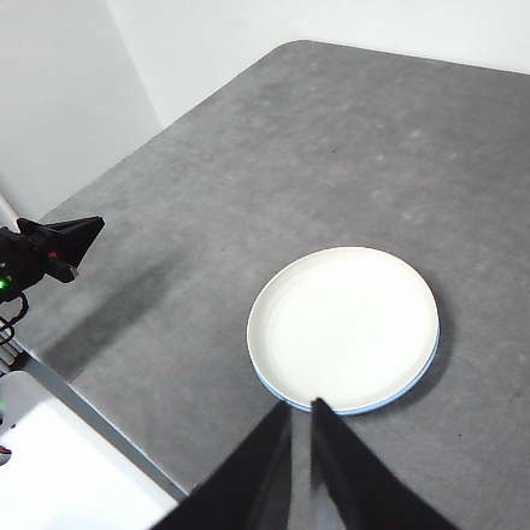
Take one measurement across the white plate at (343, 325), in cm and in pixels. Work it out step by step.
True span ≈ 20.2 cm
Edge pixels: (247, 330), (437, 330)
Apparent span = 437 - 247 = 190 px
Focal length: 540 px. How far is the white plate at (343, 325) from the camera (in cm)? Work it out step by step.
Distance = focal length · true span / apparent span = 540 · 20.2 / 190 = 57.4 cm
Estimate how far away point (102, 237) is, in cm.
79.6
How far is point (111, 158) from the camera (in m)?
1.60
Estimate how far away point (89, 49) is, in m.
1.41
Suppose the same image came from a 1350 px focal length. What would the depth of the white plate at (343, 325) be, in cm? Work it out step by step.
Distance = focal length · true span / apparent span = 1350 · 20.2 / 190 = 143.5 cm
